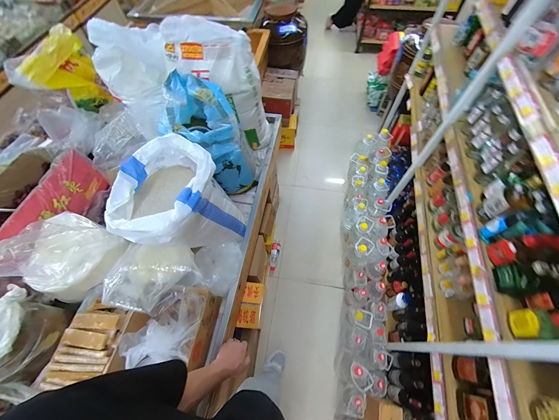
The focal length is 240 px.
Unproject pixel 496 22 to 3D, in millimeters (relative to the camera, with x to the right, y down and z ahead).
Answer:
(826, -713, 898)

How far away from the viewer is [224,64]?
0.891 metres

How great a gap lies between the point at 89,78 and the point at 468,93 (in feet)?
6.588

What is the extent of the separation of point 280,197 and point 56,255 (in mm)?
1409

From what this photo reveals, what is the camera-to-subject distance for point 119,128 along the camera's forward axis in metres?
0.936

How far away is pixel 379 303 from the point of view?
1.394 m

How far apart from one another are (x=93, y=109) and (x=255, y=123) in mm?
848

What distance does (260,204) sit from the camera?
1.117 metres

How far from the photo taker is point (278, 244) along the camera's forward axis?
173.1cm

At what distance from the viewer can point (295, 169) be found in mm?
2176

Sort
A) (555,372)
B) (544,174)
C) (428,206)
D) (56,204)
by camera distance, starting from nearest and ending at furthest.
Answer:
(544,174) → (555,372) → (56,204) → (428,206)

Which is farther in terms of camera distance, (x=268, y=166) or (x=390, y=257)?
(x=390, y=257)

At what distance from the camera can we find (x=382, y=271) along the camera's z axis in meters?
1.466

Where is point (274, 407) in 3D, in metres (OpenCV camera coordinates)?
(-0.013, 0.500, 0.596)

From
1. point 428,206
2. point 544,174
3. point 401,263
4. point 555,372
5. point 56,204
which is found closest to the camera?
point 544,174

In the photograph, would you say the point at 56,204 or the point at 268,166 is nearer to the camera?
the point at 56,204

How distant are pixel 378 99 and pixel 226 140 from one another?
7.554 ft

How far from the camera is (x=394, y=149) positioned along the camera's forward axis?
193.8 centimetres

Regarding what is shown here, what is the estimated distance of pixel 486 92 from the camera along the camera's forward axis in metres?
0.996

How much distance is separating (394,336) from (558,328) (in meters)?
0.928

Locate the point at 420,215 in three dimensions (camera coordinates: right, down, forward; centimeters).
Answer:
(70.1, 2.8, 117.5)

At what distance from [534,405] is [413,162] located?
109.4 centimetres

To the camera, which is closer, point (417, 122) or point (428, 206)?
point (428, 206)
